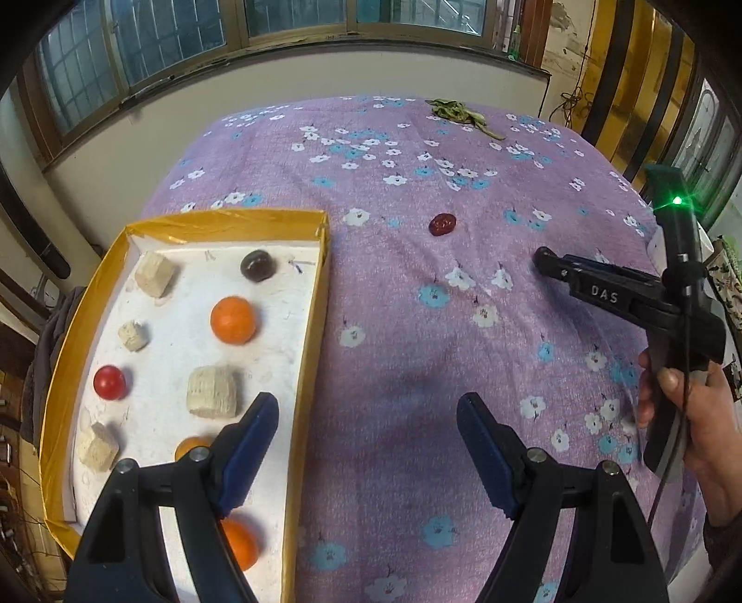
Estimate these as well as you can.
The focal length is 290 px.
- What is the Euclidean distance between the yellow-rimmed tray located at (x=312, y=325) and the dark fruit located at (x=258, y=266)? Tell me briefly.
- Straight-line distance, the yellow-rimmed tray located at (x=312, y=325) to the dark fruit located at (x=258, y=266): 8.6 centimeters.
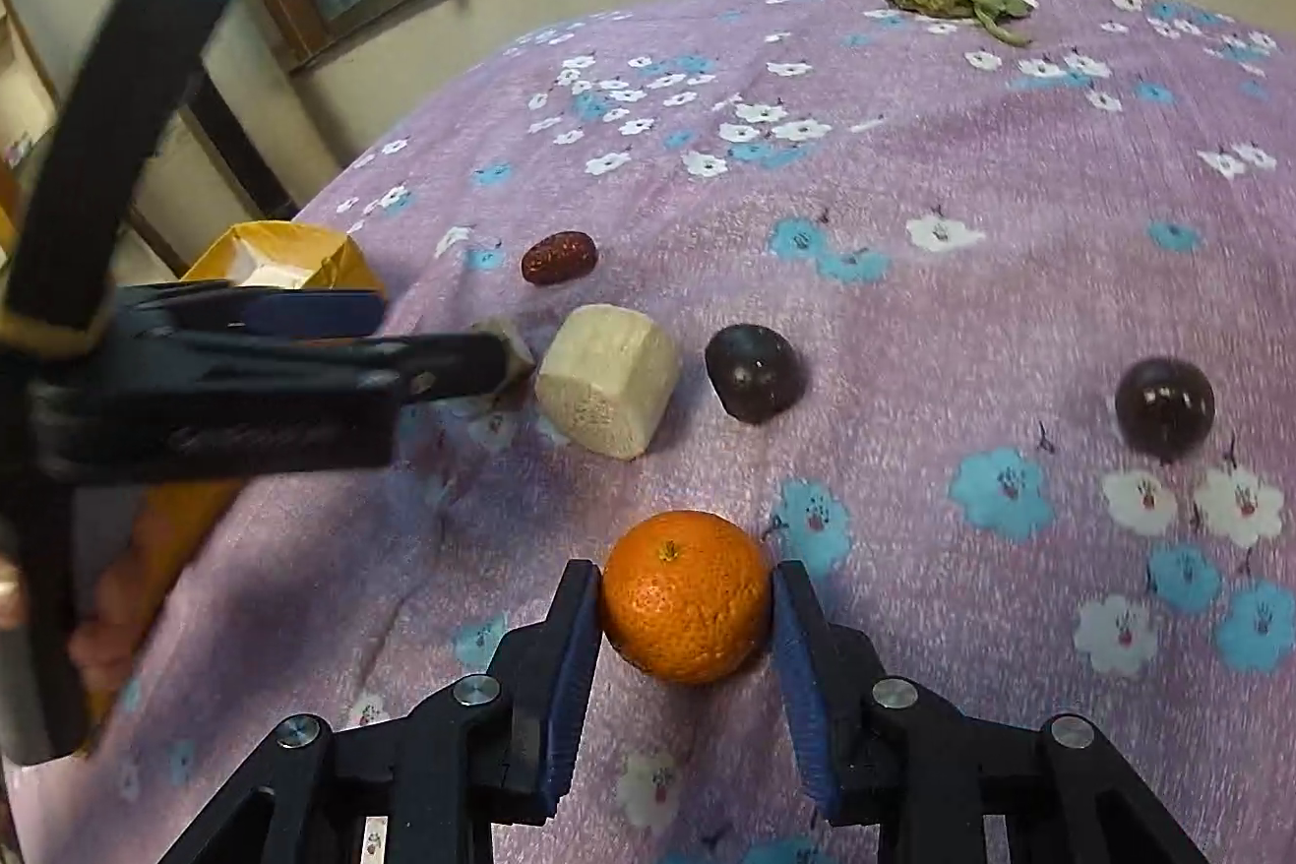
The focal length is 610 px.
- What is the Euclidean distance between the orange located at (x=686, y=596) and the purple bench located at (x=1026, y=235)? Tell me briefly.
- Straight-line distance, the orange located at (x=686, y=596) to the purple bench located at (x=1026, y=235): 16.3 centimeters.
